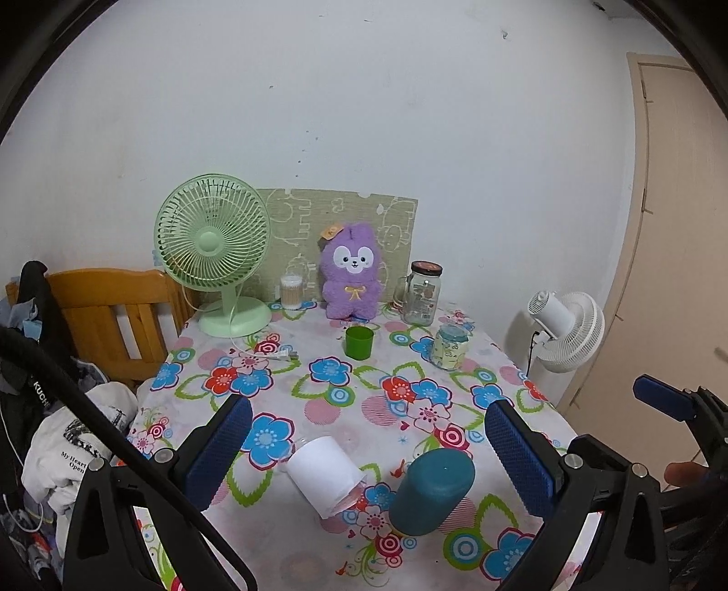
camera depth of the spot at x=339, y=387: 43.8 centimetres.
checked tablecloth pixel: Not in view.
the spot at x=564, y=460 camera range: 6.1 centimetres.
